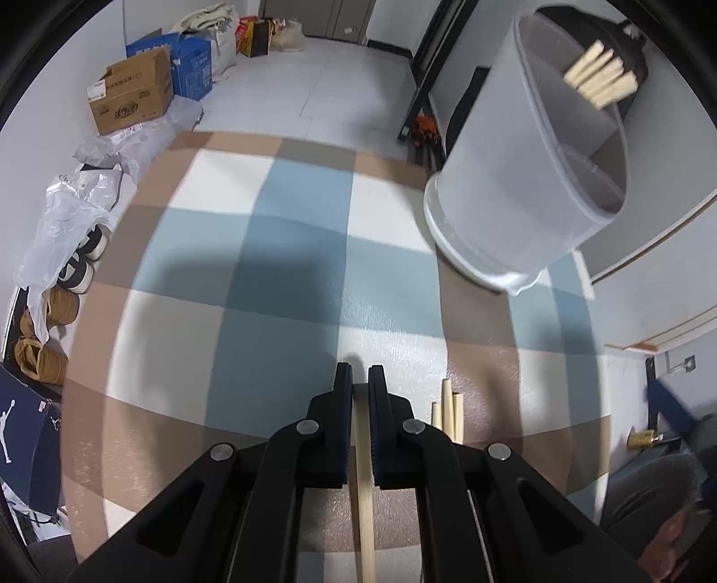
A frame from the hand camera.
Query: The surface at (485, 410) or the surface at (139, 396), farther from camera? Use a full sentence.
Result: In this photo, of the surface at (485, 410) and the surface at (139, 396), the more distant one is the surface at (485, 410).
Query: What's the distance from my viewpoint to the surface at (382, 541)? Give it in mm. Use a full sentence.
Result: In this image, the depth of the surface at (382, 541) is roughly 108mm.
Query: Which would the camera see as farther away: the surface at (550, 331) or the surface at (154, 153)? Use a full sentence.
Result: Comparing the surface at (154, 153) and the surface at (550, 331), the more distant object is the surface at (154, 153).
Query: Can you tell how far the surface at (484, 330) is from the camera? Give it in mm. Use a full sentence.
Result: The camera sees the surface at (484, 330) at a depth of 172mm.
Query: Can you tell how far the surface at (382, 102) is from the camera? Give it in mm. Tell me briefly.
Result: The depth of the surface at (382, 102) is 1016mm.
Query: How far from the surface at (382, 541) is the surface at (550, 331)? Give it in mm. Use a full sentence.
Result: The surface at (550, 331) and the surface at (382, 541) sit about 199mm from each other.
Query: How long would a straight line from the surface at (484, 330) to the surface at (382, 102) be? Give it in mm. Use a full sentence.
Result: From the surface at (484, 330) to the surface at (382, 102) it is 1275mm.
